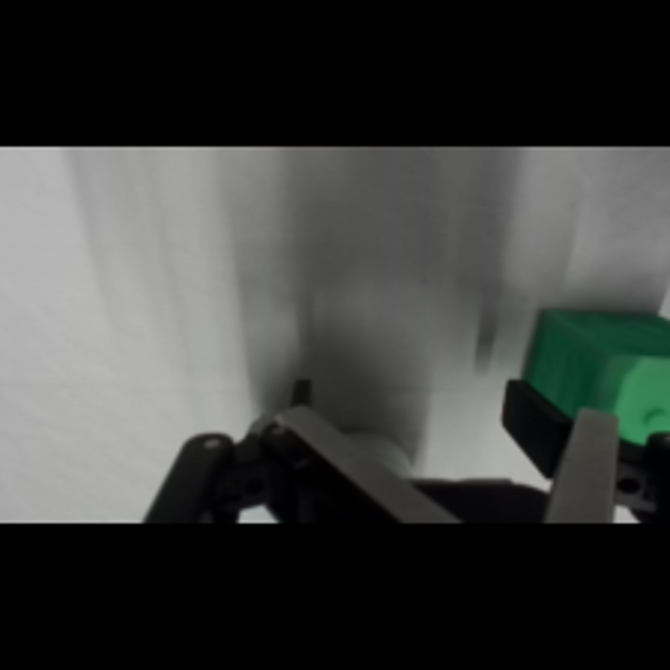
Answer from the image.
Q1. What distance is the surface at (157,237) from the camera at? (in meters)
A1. That's 0.175m.

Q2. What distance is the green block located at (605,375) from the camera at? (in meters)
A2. It's roughly 0.132m from the lens.

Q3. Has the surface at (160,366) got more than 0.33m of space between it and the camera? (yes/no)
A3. No.

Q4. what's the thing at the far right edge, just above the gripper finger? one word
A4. Block

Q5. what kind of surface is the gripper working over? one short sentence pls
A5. It's a plain, pale white or grey surface with soft shadows across it.

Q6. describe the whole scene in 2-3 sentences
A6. A two-jaw gripper with black and grey parts reaches in from the bottom of the frame over a pale surface. A green box-shaped object with a lighter green round patch sits by the right jaw. The view is blurry, with broad shadows on the surface and black bars above and below the picture.

